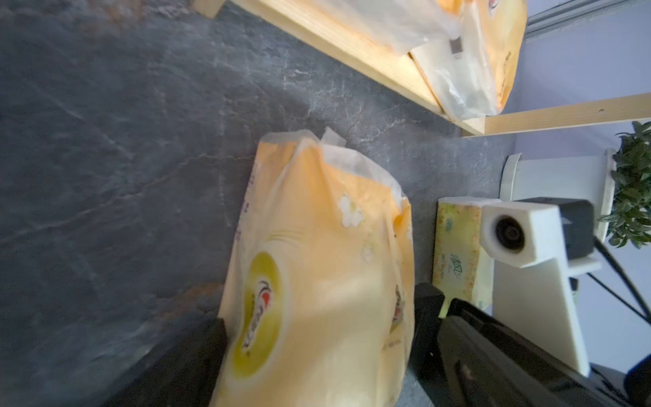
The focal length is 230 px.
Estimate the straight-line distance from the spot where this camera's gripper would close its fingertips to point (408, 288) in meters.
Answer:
0.045

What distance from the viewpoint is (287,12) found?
0.278ft

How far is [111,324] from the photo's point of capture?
0.079 meters

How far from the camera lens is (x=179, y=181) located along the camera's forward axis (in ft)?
0.293

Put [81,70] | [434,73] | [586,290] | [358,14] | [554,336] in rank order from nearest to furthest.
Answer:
1. [81,70]
2. [358,14]
3. [554,336]
4. [434,73]
5. [586,290]

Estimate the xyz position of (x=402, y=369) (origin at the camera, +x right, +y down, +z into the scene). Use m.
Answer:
(0.033, 0.071, 0.103)

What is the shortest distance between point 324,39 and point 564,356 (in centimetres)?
18.4

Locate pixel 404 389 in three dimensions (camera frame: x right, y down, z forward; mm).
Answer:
(79, 184, 238)

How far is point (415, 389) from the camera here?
0.258 metres

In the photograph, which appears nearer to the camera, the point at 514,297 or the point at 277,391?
the point at 277,391

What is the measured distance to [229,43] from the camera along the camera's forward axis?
0.320 ft

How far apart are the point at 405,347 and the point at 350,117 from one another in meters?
0.125

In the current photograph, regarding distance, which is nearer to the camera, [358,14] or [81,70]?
[81,70]

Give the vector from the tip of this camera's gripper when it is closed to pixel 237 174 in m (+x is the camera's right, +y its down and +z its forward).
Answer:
(-0.042, -0.062, 0.009)

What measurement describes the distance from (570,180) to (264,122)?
529 millimetres

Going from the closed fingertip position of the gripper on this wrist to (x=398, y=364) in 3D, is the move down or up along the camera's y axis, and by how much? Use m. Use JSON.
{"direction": "down", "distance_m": 0.017}

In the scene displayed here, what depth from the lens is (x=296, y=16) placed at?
3.42 inches

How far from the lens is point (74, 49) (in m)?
0.069

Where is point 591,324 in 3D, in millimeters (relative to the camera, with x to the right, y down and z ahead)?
(582, 256, 503)

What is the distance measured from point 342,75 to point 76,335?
0.528ft

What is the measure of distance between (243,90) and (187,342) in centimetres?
9.8

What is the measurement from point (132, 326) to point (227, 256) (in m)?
0.038

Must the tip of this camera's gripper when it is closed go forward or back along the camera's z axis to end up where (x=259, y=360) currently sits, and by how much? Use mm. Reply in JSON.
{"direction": "back", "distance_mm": 20}

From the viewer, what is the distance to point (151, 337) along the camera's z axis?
0.287ft

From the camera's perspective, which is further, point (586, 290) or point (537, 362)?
point (586, 290)

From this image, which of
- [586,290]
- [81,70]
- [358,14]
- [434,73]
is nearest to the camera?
[81,70]

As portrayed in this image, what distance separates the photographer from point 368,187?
99 mm
